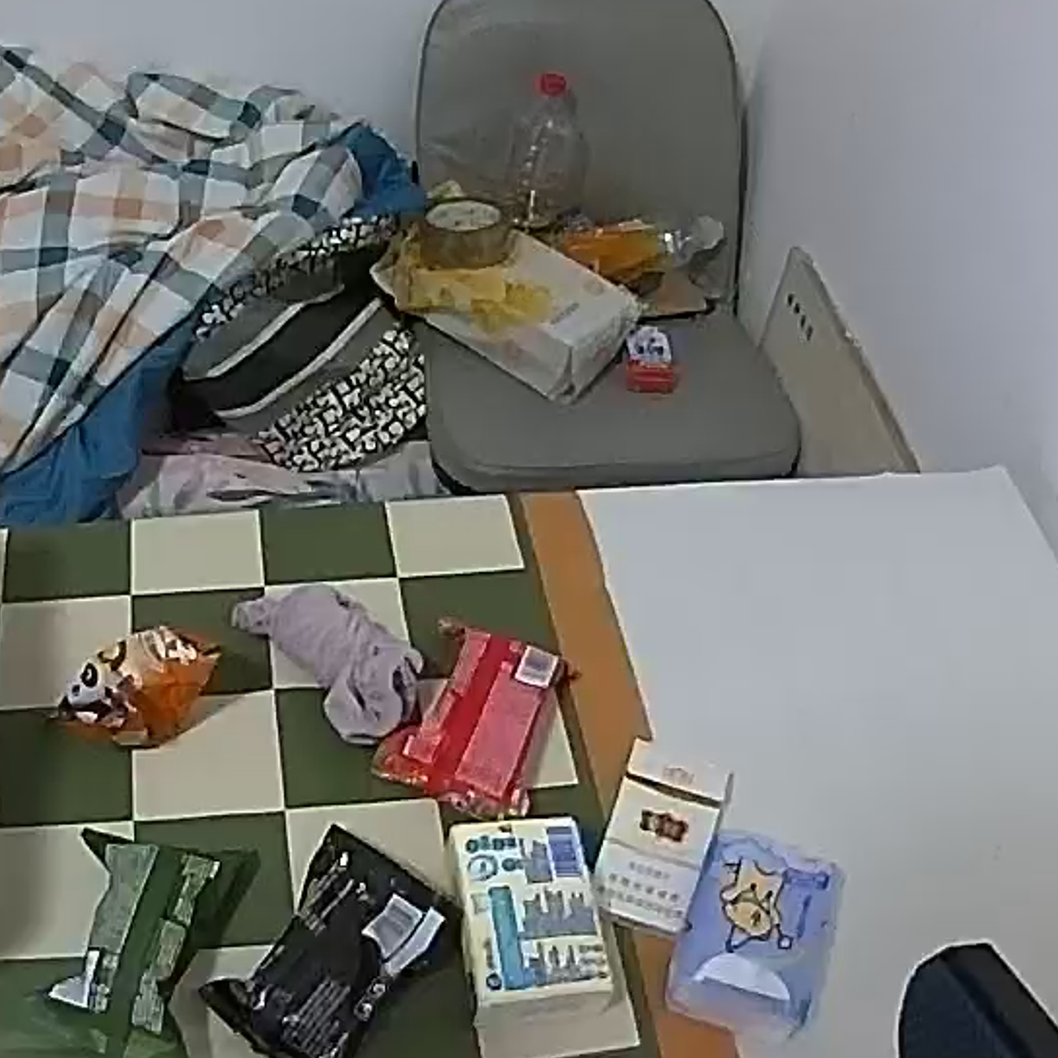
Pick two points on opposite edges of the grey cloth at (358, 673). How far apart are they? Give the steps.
Real span ≈ 9.9 cm
Edges: (283, 593), (406, 723)
Span in pixels = √((406 - 283)² + (723 - 593)²) = 179 px
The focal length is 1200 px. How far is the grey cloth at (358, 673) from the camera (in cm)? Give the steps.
Depth = focal length × real span / span in pixels = 1200 × 9.9 / 179 = 66.4 cm
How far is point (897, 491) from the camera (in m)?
0.78
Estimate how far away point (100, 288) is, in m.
1.12
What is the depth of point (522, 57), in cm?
122.2
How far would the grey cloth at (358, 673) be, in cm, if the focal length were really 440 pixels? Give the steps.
Depth = focal length × real span / span in pixels = 440 × 9.9 / 179 = 24.3 cm
